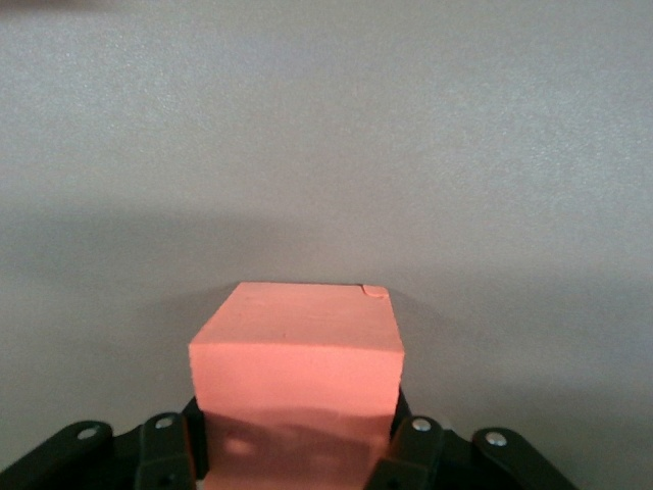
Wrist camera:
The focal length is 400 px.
Between the point at (409, 343) and the orange block at (296, 383), the one lying at greater depth is the point at (409, 343).
The distance from the point at (282, 256) to the orange block at (296, 383) is 68 mm.
The camera sees the point at (391, 34) at a depth of 155 mm.
Along the camera's viewing axis, the point at (555, 461) is 181 mm out.
Along the camera's viewing axis, the point at (98, 347) is 179 mm out.
The point at (557, 125) sits 159 mm from the camera.
The point at (282, 256) has a depth from the camera of 170 mm.
The camera is separated from the point at (367, 363) by 111 mm.
